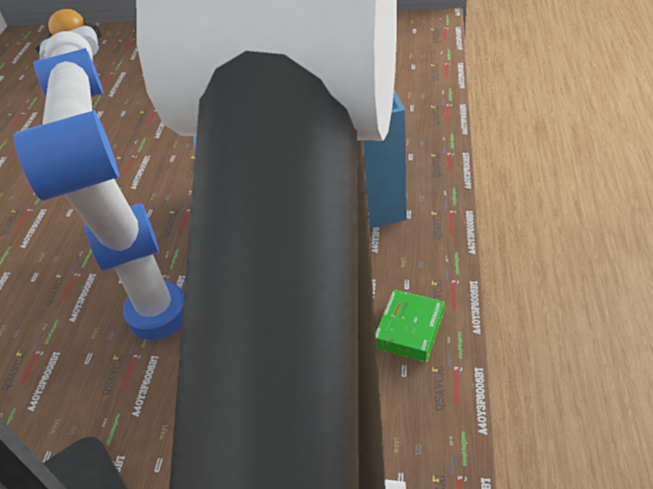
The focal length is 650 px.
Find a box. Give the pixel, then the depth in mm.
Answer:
[409, 325], 903 mm

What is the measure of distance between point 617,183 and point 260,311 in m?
2.08

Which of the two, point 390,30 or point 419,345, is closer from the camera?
point 390,30

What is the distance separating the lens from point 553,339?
1685 mm

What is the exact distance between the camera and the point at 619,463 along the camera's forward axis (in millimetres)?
1449

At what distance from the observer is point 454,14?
153.8cm

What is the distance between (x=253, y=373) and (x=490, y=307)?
1643 millimetres

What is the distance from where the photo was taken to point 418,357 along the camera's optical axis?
0.89m

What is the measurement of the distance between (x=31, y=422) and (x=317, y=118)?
32.01 inches

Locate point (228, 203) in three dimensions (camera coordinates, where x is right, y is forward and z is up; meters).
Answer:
(-0.034, 0.227, 0.014)

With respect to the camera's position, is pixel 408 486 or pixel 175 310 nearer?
pixel 408 486

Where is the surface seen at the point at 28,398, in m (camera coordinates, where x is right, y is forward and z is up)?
(-0.416, 0.914, -0.216)

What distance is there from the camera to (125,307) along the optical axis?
965 millimetres

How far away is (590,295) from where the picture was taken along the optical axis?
1770mm

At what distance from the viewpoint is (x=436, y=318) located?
0.91 meters

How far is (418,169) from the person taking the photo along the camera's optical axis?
1167 millimetres

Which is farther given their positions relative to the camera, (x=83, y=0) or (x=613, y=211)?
(x=613, y=211)

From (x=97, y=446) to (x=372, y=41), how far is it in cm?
76.0
